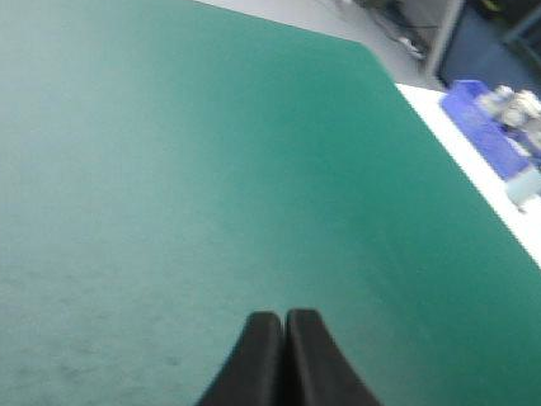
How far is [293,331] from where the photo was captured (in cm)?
10.6

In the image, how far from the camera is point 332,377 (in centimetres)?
9.1

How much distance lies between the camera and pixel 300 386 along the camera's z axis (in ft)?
0.296

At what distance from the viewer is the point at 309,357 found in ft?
0.318
